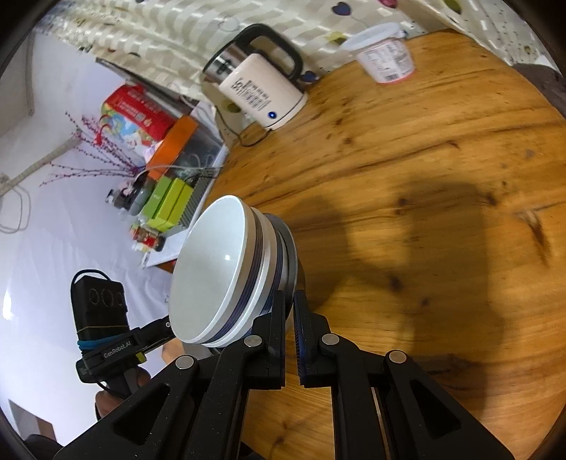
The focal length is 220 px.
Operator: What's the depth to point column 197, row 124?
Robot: 71.7 centimeters
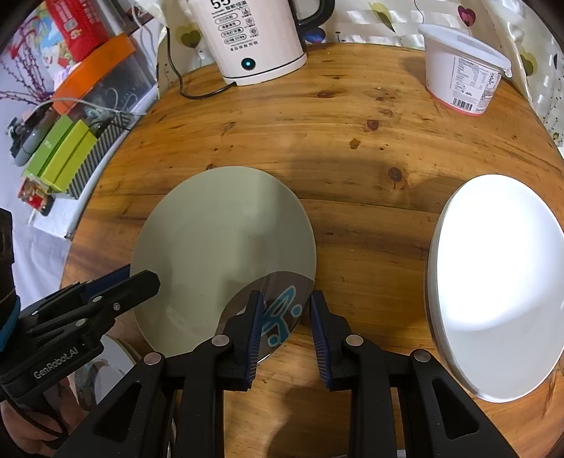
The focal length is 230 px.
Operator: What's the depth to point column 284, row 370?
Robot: 12.1 centimeters
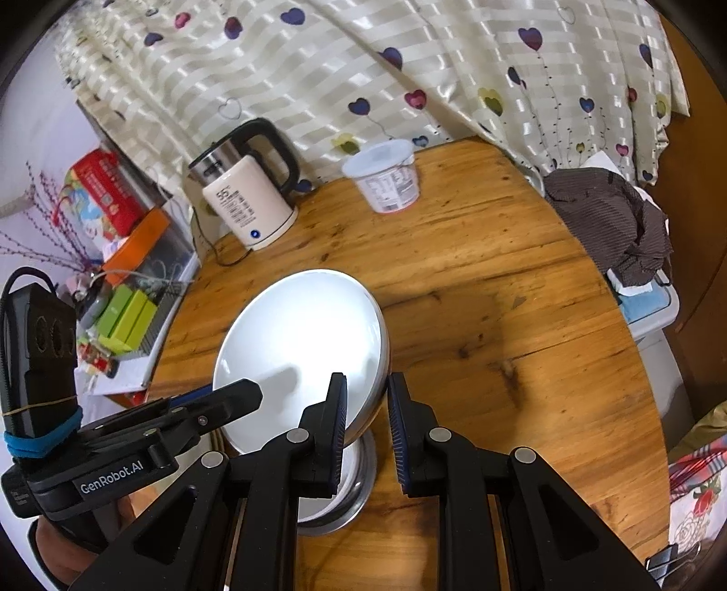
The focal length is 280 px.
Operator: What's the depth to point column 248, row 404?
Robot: 13.7 centimeters
